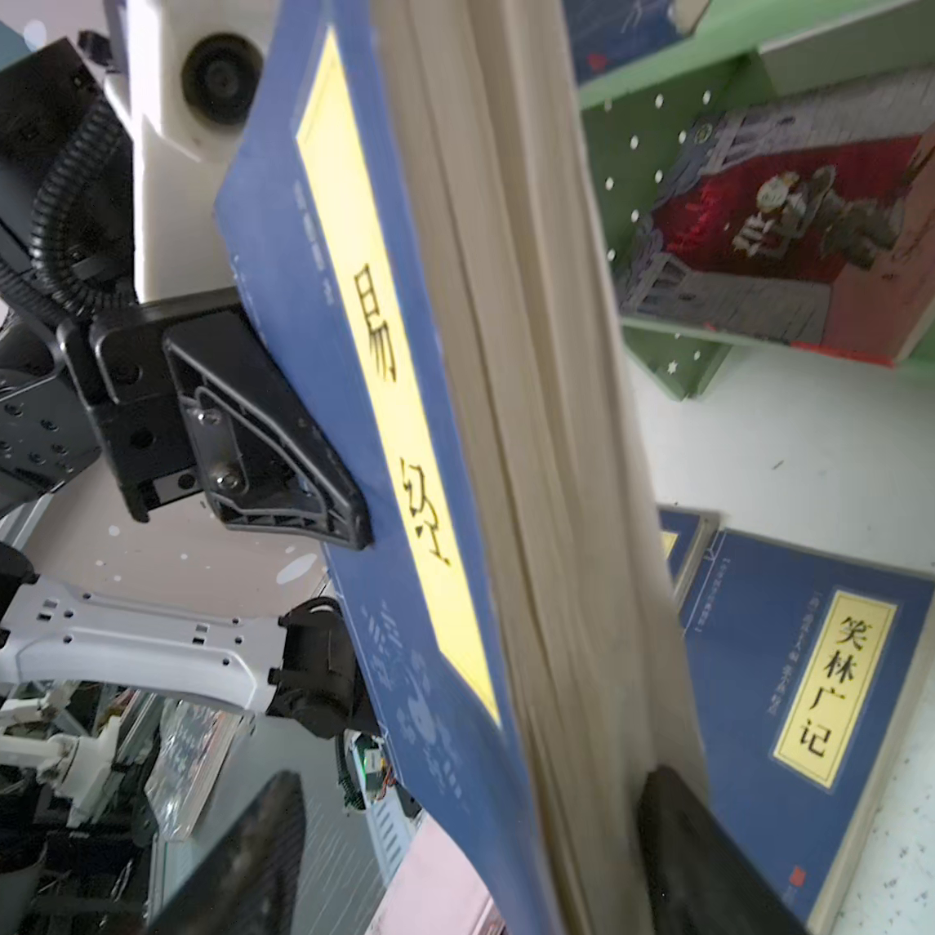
How much reach is still needed along the approach axis to get level with the navy book at column 809, row 634?
Around 17.5 cm.
sideways move needed to align with the navy book at column 809, row 634?
19.1 cm right.
